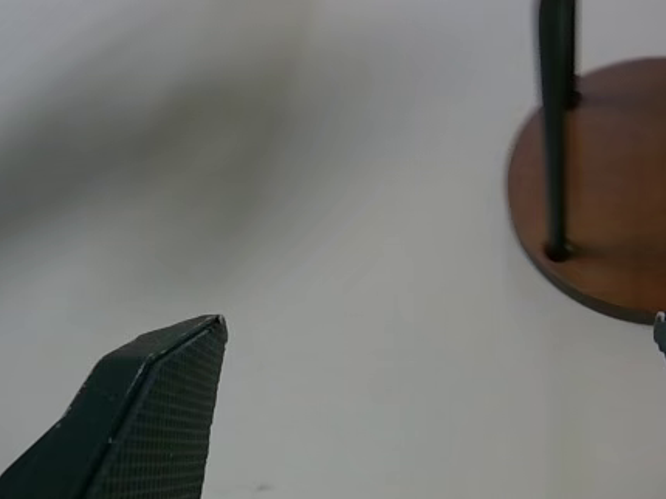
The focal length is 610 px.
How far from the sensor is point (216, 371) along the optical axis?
9.8 cm

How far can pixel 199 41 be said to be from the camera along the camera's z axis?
1.070ft

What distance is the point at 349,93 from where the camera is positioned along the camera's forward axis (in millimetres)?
277

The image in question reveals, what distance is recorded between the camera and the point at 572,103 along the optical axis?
0.235m

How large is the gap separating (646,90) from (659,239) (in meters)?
0.066

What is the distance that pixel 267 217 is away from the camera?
25.5cm

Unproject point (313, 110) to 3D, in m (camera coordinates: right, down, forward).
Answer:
(-0.008, -0.062, 0.278)

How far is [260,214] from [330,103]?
6.2cm

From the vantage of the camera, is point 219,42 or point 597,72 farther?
point 219,42

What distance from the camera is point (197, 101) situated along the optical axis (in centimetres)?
30.3

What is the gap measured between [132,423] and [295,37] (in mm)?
270

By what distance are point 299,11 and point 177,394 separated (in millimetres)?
275

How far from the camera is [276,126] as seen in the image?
28.0cm

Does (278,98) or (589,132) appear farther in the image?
(278,98)

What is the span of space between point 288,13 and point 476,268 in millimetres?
179

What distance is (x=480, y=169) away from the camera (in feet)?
0.775

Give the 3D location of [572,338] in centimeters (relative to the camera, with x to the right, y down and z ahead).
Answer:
(7.9, 2.9, 19.5)

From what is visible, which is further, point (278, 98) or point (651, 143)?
point (278, 98)

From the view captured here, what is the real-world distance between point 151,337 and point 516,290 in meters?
0.149

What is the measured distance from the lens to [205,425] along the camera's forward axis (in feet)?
0.299

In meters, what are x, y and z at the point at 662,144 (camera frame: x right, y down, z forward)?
(0.119, -0.038, 0.214)

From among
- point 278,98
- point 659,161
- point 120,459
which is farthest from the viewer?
point 278,98

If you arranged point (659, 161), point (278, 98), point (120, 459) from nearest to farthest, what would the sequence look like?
point (120, 459) → point (659, 161) → point (278, 98)
